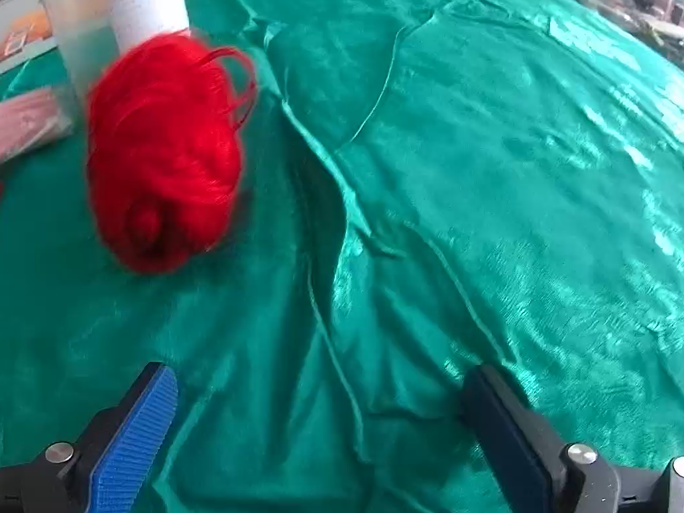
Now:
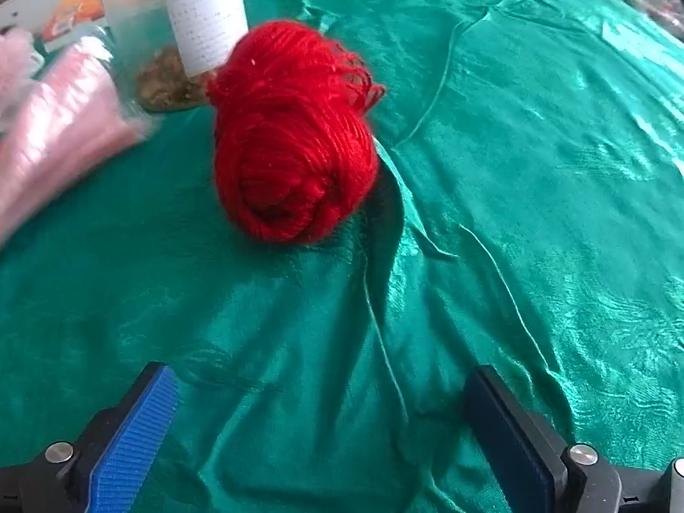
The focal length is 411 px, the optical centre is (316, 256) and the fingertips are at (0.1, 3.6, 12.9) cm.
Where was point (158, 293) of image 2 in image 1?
[106, 306]
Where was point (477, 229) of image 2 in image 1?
[423, 225]
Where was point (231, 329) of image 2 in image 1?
[177, 338]
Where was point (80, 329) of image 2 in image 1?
[32, 347]
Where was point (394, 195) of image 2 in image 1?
[336, 197]
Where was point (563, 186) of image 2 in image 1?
[510, 179]
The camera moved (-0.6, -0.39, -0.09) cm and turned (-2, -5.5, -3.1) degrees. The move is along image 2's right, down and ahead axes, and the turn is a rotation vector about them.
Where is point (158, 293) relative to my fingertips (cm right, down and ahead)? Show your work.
Match in image 1: (106, 306)
Lens distortion: too large to triangulate
Estimated depth ≈ 14.6 cm
Right of the camera ≈ -5.9 cm
Down from the camera ≈ 1.4 cm
From the fingertips = (right, down, depth) - fingertips = (-5.9, 1.4, 14.6) - (0.1, 3.6, 12.9) = (-6.0, -2.2, 1.7) cm
If I closed now, would that point be between the fingertips? no
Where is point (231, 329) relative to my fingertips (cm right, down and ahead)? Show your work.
Match in image 1: (177, 338)
Lens distortion: too large to triangulate
Estimated depth ≈ 13.5 cm
Right of the camera = (x - centre x) * depth / focal length = (231 - 316) * 13.5 / 411 = -2.8 cm
Down from the camera = (y - centre y) * depth / focal length = (329 - 256) * 13.5 / 411 = 2.4 cm
From the fingertips = (right, down, depth) - fingertips = (-2.8, 2.4, 13.5) - (0.1, 3.6, 12.9) = (-2.9, -1.2, 0.6) cm
If I closed now, would that point be between the fingertips? maybe
